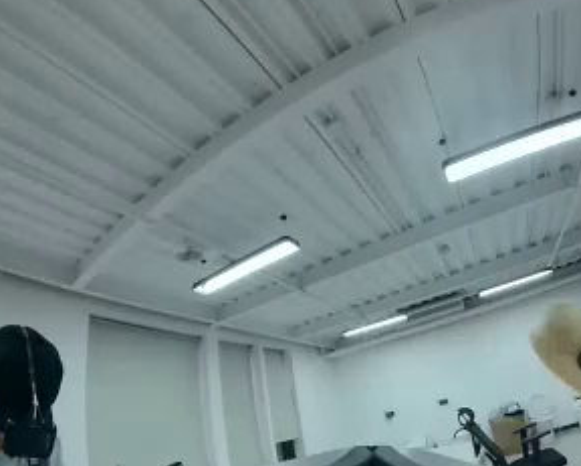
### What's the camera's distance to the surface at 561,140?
It's about 159 cm away.

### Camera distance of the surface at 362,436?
About 479 cm from the camera.

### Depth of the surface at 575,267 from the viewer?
About 380 cm.

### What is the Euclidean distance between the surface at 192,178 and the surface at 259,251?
approx 87 cm

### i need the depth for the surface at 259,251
I'd say 264 cm.

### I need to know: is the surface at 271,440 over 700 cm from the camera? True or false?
false

